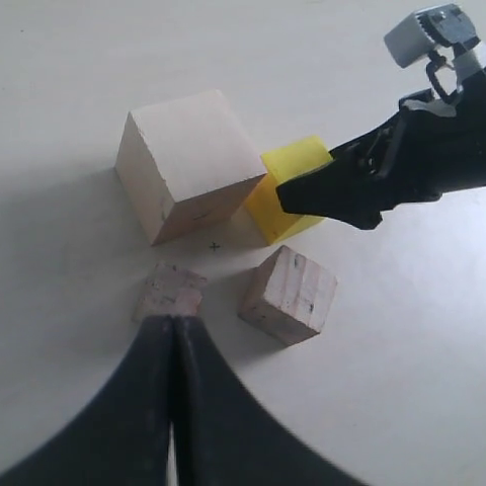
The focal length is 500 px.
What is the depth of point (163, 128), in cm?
36.2
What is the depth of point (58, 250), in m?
0.39
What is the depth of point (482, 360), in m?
0.43
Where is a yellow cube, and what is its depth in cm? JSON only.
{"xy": [288, 162], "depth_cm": 40.0}
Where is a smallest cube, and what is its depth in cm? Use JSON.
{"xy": [290, 296], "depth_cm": 36.2}
